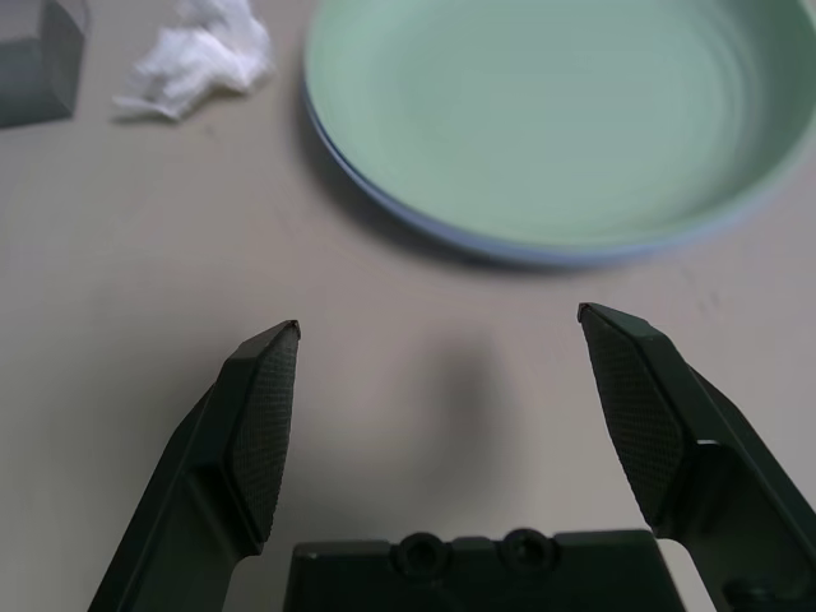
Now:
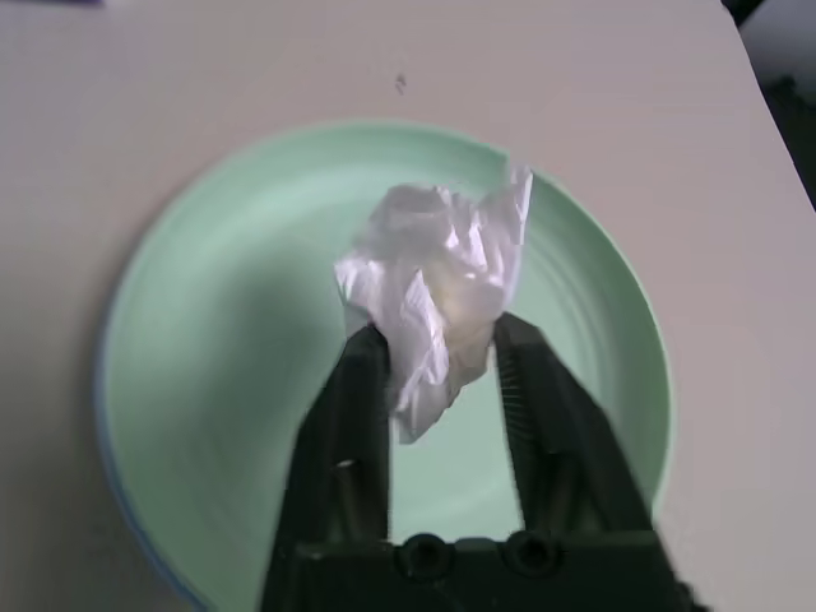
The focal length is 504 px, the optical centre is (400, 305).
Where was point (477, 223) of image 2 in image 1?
out of view
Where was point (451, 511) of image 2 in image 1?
[609, 193]
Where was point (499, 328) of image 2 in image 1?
on the gripper
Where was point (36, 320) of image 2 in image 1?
[269, 86]
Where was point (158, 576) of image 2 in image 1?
[365, 233]
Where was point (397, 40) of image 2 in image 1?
out of view
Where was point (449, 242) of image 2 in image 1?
out of view
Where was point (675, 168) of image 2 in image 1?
out of view
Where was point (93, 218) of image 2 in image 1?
[300, 23]
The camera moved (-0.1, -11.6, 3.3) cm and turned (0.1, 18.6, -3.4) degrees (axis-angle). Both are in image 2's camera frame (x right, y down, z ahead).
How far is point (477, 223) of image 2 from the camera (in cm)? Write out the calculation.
In image 1: out of view, so can't triangulate
Depth ≈ 11.6 cm
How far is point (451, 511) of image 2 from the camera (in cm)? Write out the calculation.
In image 1: (609, 193)
Lens distortion: small
Without the rotation = (609, 193) rotated by (-0.1, -18.6, 3.4) degrees = (440, 209)
Shift in y = 209 - 511 = -302 px
Pixels from centre = 209 - 305 = -96 px
Depth = (focal length × move down - pixels from centre × move ahead) / shift = (504 × (-11.6) - (-96) × 3.3) / (-302) = (-5846.4 - (-316.8)) / (-302) = -5529.6 / (-302) = 18.3 cm
